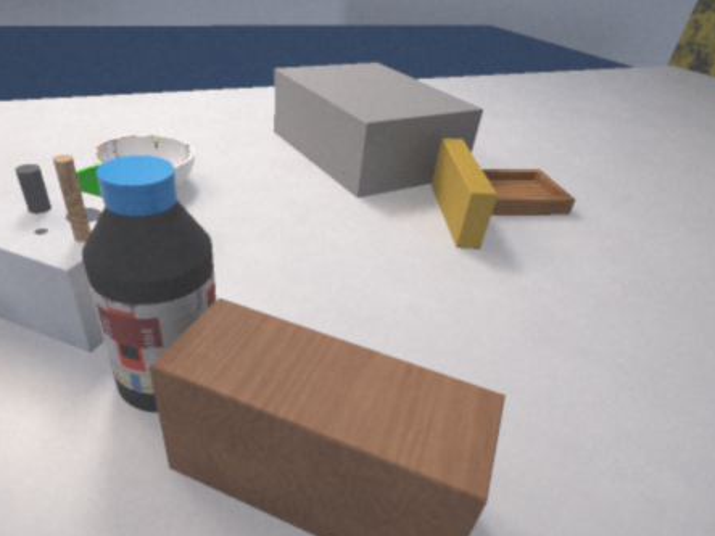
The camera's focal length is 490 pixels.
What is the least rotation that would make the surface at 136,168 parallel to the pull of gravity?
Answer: about 90°
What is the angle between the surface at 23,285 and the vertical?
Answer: about 0°
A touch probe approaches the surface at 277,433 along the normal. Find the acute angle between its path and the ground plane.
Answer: about 0°
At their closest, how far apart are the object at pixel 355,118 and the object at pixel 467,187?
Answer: about 0.005m
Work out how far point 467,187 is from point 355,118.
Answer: about 0.121m
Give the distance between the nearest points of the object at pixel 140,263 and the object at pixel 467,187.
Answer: about 0.221m
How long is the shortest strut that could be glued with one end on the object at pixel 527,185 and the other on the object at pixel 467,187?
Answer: about 0.017m
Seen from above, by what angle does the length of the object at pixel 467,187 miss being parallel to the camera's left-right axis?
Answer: about 86°
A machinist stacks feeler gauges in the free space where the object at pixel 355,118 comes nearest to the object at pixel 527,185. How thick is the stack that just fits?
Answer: about 0.010m
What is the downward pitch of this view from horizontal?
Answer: about 33°
